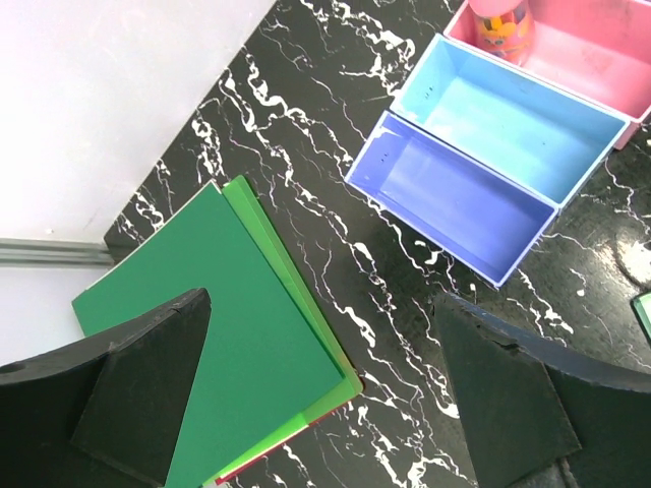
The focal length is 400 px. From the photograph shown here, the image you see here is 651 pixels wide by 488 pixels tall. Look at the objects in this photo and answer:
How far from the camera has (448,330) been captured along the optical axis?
0.14 m

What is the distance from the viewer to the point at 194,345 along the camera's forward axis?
0.438ft

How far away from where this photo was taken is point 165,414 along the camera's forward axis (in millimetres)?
109

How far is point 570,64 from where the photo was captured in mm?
355

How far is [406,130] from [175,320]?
1.093 feet

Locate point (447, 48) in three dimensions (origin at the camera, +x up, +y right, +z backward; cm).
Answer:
(17.8, 10.7, -35.1)

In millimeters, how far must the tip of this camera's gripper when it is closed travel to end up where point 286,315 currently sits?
332

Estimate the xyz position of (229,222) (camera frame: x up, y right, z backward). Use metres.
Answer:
(0.034, -0.128, -0.522)

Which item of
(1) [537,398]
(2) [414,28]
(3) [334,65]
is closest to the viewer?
(1) [537,398]

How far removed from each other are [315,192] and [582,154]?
27.3 cm

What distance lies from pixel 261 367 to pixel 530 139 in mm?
374

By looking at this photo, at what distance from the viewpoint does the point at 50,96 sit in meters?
0.45

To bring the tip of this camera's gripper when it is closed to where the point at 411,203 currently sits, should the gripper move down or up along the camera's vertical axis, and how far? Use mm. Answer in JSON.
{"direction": "up", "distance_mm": 65}

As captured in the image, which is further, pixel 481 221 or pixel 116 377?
pixel 481 221

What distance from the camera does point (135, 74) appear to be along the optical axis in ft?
1.61

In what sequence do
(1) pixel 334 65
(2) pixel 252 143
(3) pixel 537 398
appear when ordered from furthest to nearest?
(2) pixel 252 143
(1) pixel 334 65
(3) pixel 537 398

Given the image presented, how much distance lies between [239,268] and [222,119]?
0.719ft

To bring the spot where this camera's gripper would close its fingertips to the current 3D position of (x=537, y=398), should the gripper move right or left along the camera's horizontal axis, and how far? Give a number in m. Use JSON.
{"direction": "right", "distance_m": 0.044}

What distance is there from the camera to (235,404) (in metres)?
0.47

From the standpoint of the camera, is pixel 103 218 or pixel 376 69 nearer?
pixel 376 69

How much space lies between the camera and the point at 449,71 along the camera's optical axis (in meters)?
0.38

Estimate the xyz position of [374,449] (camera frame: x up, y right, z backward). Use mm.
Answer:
(-218, 52, -424)

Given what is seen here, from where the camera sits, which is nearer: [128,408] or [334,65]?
[128,408]

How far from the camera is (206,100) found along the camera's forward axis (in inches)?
22.68

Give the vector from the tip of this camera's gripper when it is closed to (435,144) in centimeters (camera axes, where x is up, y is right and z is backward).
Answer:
(11.4, 10.2, -21.4)

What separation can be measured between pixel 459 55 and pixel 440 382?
31.0 centimetres
